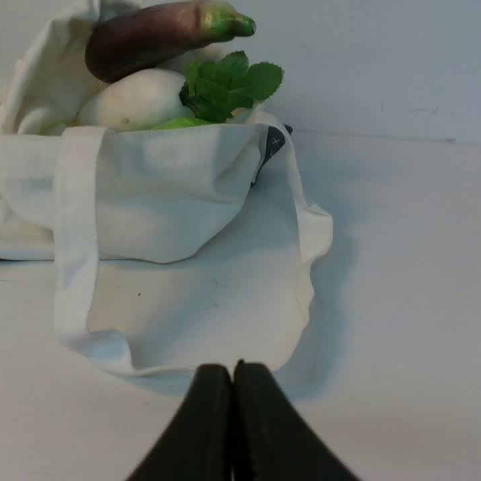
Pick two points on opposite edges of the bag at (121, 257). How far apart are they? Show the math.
True size ≈ 15.3 cm
Edge pixels: (65, 345), (208, 125)
Apparent size = √((208 − 65)² + (345 − 125)²) = 262 px
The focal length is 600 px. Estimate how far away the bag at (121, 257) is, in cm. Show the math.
Distance from the camera = focal length × true size / apparent size = 600 × 15.3 / 262 = 35.0 cm
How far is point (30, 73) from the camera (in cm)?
41.3
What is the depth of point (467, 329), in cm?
36.0
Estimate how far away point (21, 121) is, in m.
0.416
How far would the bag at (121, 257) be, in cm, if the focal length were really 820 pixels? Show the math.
Distance from the camera = focal length × true size / apparent size = 820 × 15.3 / 262 = 47.9 cm
